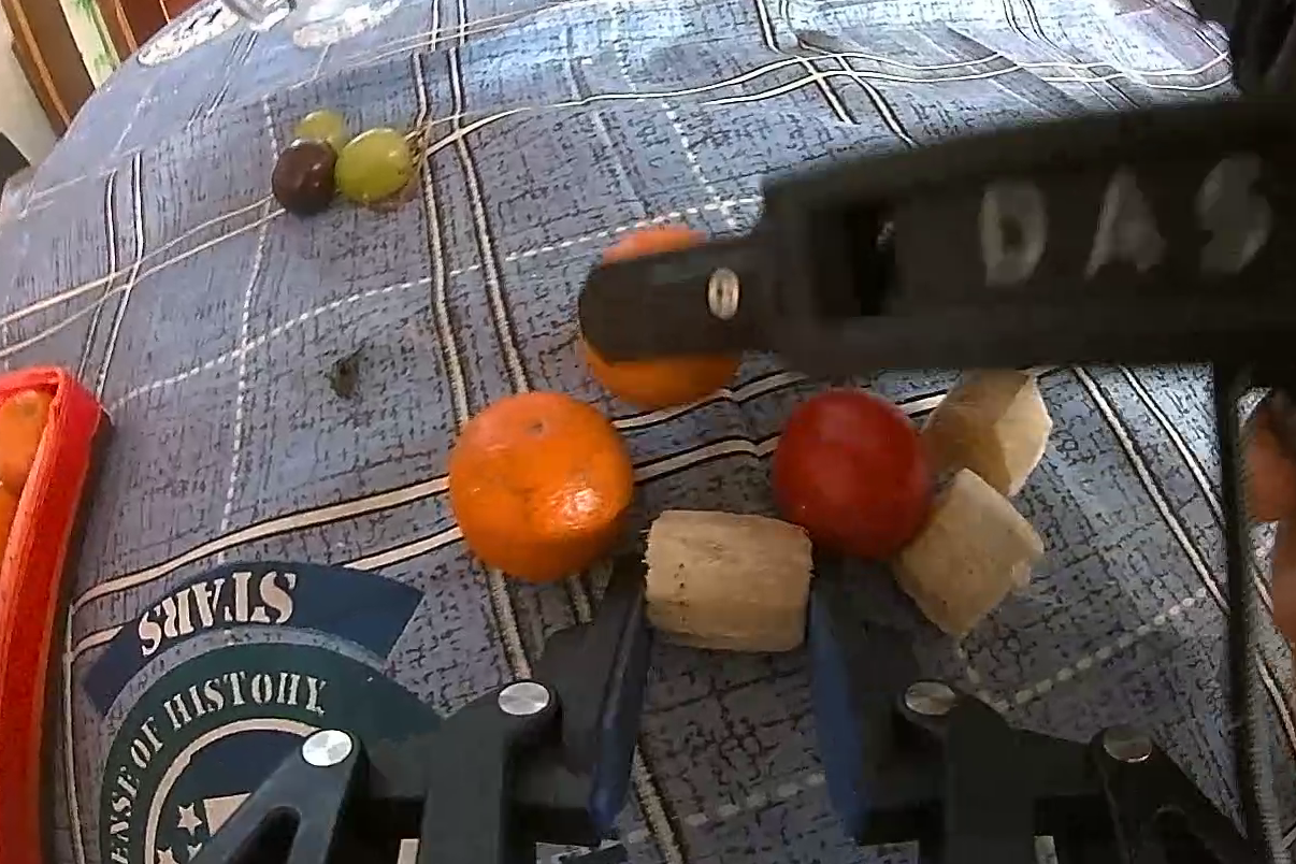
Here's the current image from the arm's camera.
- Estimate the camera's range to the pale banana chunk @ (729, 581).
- 4.3 inches.
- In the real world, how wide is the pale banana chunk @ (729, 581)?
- 1.1 inches.
